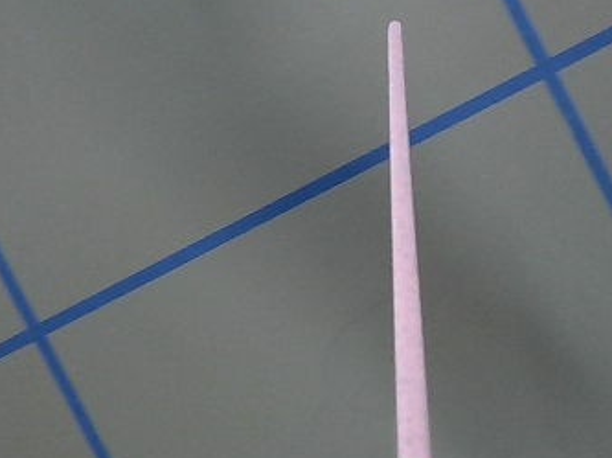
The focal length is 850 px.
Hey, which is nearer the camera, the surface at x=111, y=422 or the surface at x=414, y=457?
It looks like the surface at x=414, y=457 is nearer.

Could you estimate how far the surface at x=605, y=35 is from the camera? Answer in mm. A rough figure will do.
527 mm, roughly.

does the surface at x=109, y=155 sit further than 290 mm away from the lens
Yes.

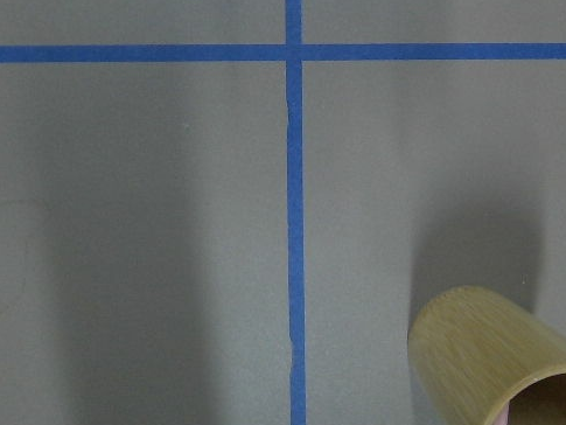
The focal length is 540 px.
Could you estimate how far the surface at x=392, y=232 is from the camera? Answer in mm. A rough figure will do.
343 mm, roughly.

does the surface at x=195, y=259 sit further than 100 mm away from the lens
Yes.

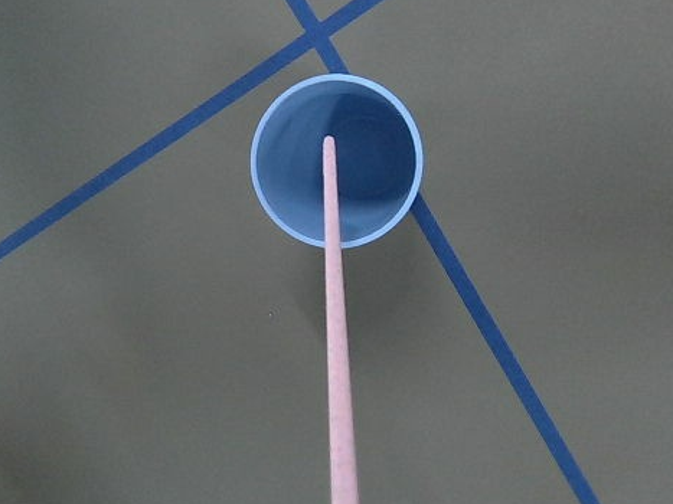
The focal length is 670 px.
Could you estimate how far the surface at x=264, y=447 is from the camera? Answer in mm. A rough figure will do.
449 mm, roughly.

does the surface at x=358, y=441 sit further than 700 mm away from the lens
No.

